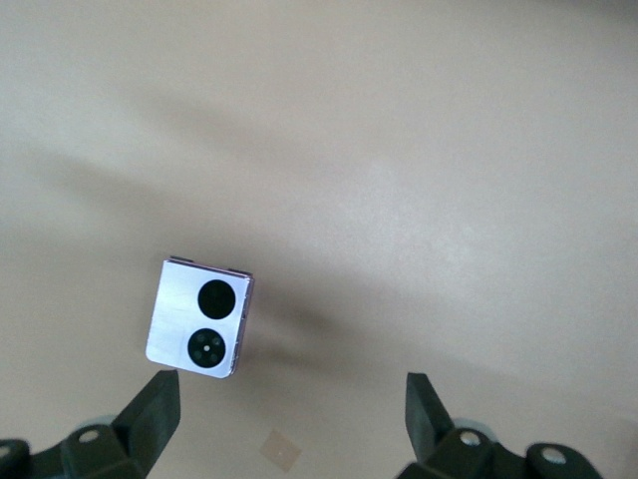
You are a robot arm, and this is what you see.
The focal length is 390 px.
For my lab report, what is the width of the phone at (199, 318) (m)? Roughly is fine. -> That'd be about 0.08 m.
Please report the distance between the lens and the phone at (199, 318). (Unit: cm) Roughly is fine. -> 31 cm or so.
